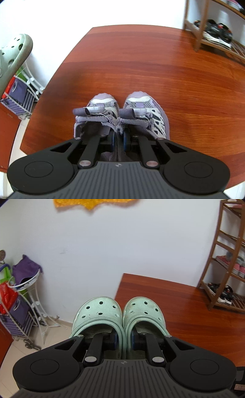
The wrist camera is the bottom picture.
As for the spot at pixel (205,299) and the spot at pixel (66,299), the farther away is the spot at pixel (66,299).
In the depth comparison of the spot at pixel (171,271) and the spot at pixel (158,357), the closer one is the spot at pixel (158,357).
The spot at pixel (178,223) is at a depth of 46.8 centimetres.
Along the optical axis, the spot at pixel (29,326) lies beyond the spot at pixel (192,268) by 27.6 centimetres.
